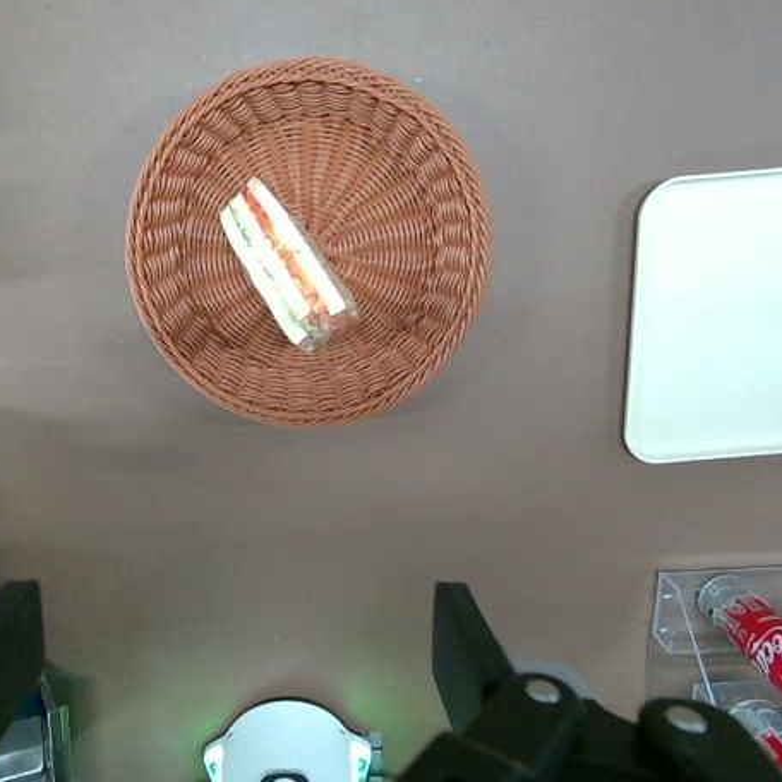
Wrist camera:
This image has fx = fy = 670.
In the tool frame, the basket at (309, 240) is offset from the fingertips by 3 centimeters right, 10 centimeters up and 38 centimeters forward.
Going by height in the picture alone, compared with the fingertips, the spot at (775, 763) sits lower.
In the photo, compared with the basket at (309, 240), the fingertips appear lower.
